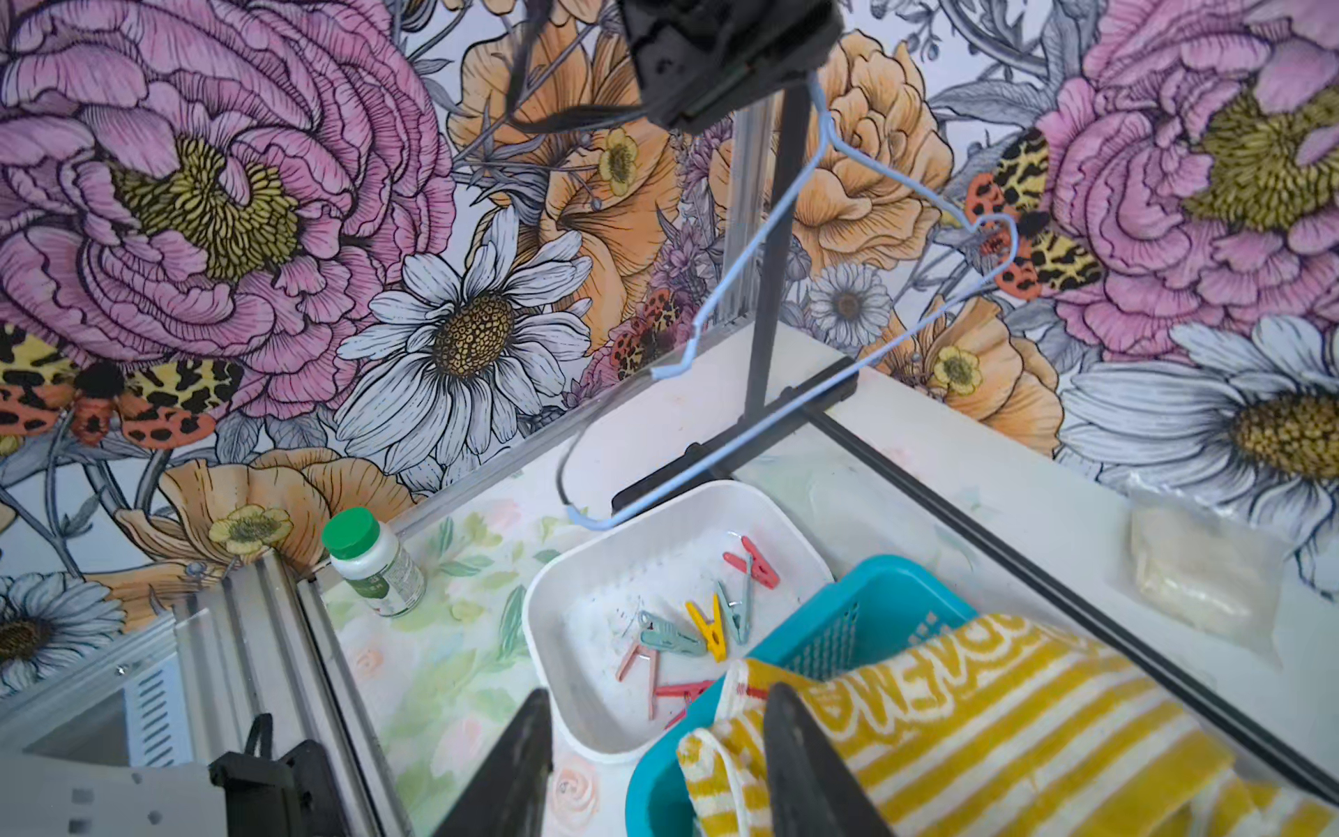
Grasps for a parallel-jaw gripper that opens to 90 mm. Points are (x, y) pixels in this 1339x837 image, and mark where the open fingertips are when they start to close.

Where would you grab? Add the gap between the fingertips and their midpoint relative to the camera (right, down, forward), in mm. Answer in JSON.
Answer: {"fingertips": [[326, 582], [403, 525]], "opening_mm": 68, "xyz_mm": [-249, 92, 402]}

